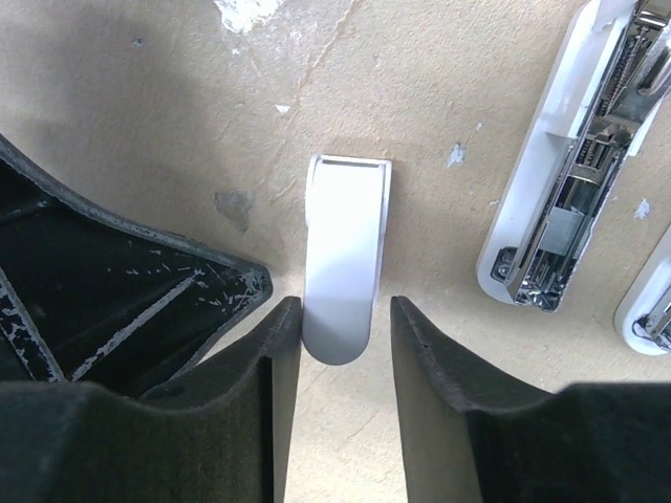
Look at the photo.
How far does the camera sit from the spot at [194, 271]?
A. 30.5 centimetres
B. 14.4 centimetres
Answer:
B
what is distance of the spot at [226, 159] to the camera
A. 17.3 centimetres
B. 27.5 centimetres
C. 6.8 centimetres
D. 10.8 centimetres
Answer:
A
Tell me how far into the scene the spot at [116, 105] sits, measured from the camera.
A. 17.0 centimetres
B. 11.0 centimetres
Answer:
A
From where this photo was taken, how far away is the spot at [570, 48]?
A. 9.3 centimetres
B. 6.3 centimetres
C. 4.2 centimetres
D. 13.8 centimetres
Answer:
D
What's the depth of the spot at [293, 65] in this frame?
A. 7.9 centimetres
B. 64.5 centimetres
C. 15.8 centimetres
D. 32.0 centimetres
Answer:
C
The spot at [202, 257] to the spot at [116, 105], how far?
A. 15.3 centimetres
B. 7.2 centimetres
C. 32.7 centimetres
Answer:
B
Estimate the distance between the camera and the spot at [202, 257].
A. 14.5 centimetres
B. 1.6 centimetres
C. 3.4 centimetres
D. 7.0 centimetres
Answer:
A
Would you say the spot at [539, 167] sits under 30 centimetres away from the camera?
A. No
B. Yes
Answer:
B
